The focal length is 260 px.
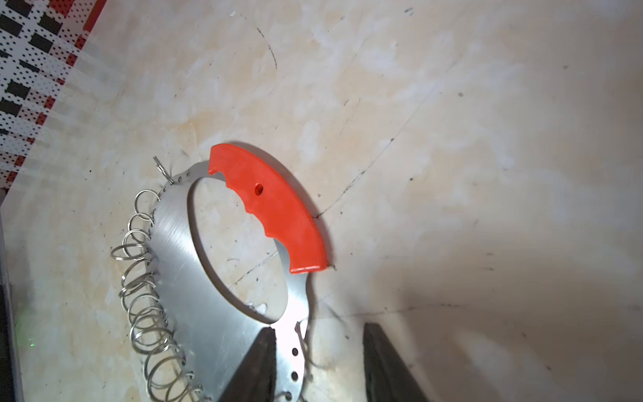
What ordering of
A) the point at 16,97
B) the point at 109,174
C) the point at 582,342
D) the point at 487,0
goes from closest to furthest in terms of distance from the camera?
the point at 582,342 → the point at 487,0 → the point at 109,174 → the point at 16,97

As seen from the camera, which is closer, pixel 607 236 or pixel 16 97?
pixel 607 236

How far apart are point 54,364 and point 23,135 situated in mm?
414

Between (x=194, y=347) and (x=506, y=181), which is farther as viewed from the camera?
(x=194, y=347)

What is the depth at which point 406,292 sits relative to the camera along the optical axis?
0.375ft

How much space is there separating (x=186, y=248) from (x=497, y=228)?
186 mm

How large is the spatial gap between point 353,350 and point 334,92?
5.01 inches

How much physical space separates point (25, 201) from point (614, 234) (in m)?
0.584

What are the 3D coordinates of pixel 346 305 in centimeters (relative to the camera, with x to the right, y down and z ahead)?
(1.2, 4.6, 12.5)

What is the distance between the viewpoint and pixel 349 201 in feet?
0.444

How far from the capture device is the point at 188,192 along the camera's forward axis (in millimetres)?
199

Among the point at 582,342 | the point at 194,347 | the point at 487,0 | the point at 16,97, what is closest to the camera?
the point at 582,342

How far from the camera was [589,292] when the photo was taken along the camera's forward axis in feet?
0.290

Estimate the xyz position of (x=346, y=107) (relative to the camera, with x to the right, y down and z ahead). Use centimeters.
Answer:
(1.4, -5.0, 14.8)

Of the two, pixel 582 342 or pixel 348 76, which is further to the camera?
pixel 348 76

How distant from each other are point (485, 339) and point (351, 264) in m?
0.058

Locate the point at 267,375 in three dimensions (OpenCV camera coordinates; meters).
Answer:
(-0.017, 0.051, 0.083)

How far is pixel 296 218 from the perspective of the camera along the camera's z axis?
5.59 inches

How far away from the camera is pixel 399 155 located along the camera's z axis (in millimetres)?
128

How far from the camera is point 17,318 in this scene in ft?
0.968

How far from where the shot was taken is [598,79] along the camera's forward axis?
9.9 centimetres

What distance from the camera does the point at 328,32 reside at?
0.166m

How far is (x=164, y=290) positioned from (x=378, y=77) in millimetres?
194
